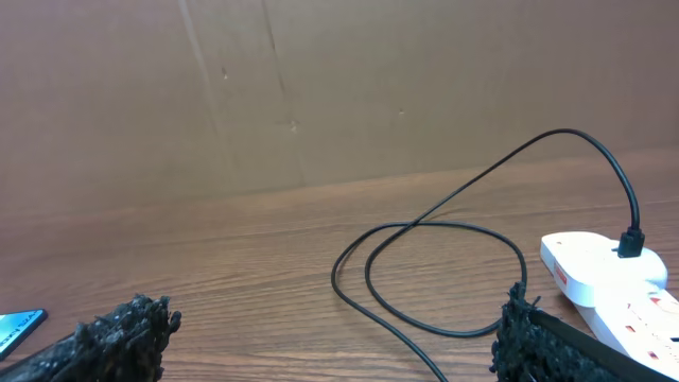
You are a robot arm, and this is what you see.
Is the white adapter within 200 millimeters of the gripper fingertips along a straight line? Yes or no?
No.
From the plug @ (632, 238) to the white adapter @ (613, 285): what is the 3D move in camera-relative left/right, up/down and forward/back? [millimetres] Roughly is fine.
15 to the left / 37 down / 0 back
